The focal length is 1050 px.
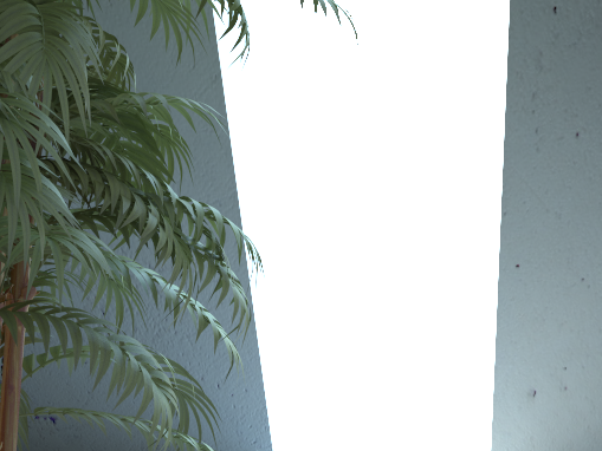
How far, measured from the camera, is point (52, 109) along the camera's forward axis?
1553 millimetres

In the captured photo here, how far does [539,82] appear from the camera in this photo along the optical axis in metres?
2.35

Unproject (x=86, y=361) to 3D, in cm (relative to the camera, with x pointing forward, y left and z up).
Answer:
(313, 63, -41)

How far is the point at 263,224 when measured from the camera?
2.98 m

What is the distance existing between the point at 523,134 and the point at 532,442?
40.9 inches

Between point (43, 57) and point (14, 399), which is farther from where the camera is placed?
point (14, 399)

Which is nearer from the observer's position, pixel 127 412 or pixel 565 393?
pixel 565 393

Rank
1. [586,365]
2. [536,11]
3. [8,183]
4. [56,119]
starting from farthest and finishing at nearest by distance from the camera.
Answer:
1. [586,365]
2. [536,11]
3. [56,119]
4. [8,183]

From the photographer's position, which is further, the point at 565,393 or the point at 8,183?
the point at 565,393

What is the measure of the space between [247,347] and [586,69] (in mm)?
1250

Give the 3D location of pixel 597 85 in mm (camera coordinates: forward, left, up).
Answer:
(2328, -665, 314)

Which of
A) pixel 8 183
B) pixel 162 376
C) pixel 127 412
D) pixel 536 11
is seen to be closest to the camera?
pixel 8 183

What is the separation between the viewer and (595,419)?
9.60 ft

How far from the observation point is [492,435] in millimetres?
3028

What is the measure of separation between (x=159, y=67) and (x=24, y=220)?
145cm

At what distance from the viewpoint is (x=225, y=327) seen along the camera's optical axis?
296cm

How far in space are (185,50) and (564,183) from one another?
953 millimetres

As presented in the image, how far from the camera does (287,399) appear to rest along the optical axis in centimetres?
344

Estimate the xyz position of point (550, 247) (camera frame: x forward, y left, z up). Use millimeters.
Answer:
(2607, -626, -55)

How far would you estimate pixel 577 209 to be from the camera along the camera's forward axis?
8.30 ft

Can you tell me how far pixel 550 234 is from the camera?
8.48 ft

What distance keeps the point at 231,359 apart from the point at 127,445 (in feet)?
6.07

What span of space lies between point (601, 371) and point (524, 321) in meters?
0.27
